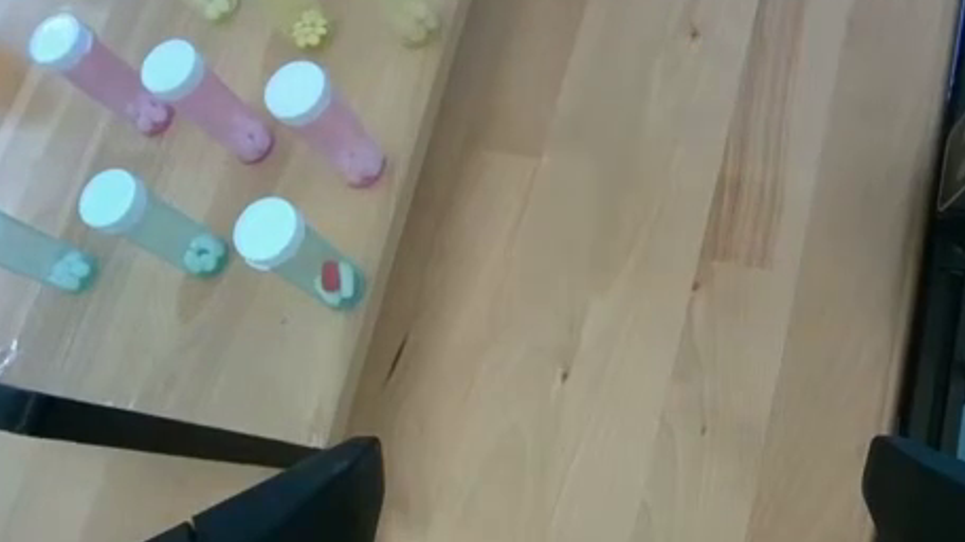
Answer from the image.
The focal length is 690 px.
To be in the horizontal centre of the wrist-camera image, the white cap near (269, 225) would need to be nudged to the right.
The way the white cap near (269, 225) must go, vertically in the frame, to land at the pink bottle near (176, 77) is up.
